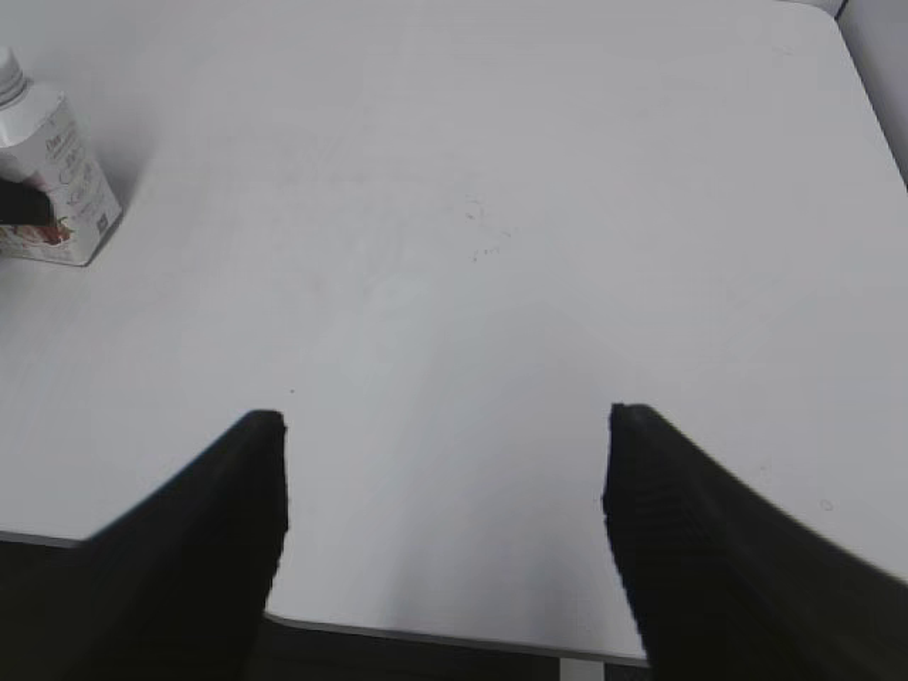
Side of the round white cap at (10, 71) the gripper is on (as seen in the image): right
Horizontal side of the bottle at (46, 155) where the fingertips appear: right
